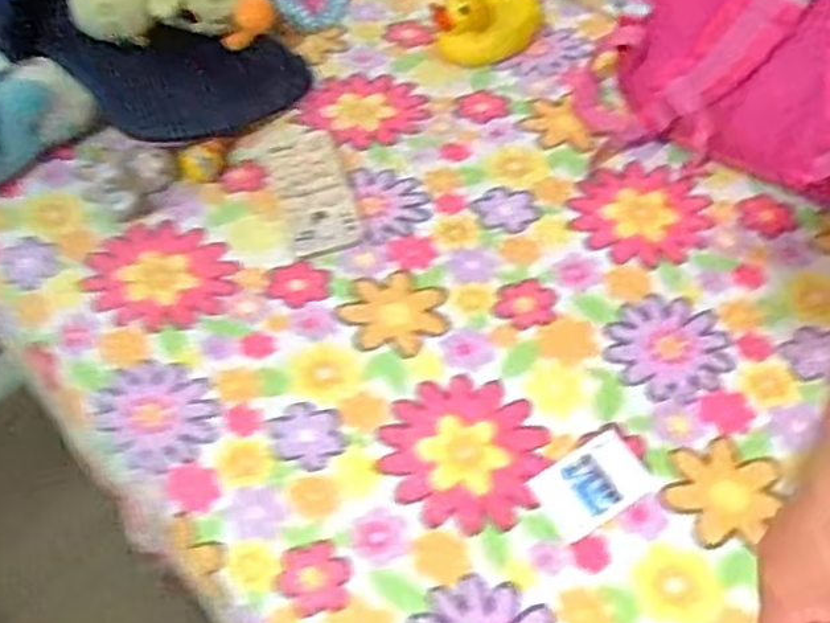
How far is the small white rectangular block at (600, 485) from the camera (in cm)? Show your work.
Edge pixels: (546, 516), (637, 456)
Real size ≈ 8.8 cm
Apparent size = sqrt((637 - 546)^2 + (516 - 456)^2) = 109 px
Focal length ≈ 840 px
Depth = focal length * real size / apparent size = 840 * 8.8 / 109 = 67.8 cm
